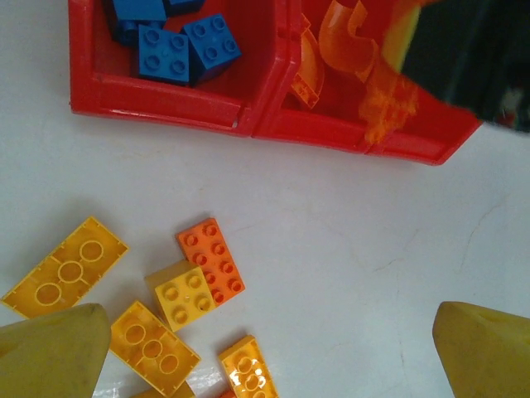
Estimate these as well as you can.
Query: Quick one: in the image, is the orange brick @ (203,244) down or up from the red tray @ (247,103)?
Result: down
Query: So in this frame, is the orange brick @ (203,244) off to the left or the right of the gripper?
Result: left
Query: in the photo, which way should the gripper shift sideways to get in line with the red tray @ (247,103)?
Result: left
